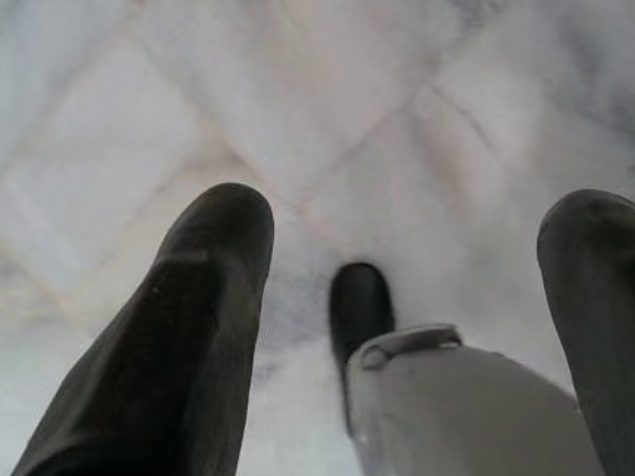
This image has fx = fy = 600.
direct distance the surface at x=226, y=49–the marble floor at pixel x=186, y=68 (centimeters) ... 5
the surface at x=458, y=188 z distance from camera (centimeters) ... 63
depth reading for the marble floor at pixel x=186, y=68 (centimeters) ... 64
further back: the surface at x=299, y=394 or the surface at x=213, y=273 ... surface at x=299, y=394
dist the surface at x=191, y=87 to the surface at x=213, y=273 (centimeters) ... 60
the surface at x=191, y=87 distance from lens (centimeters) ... 64
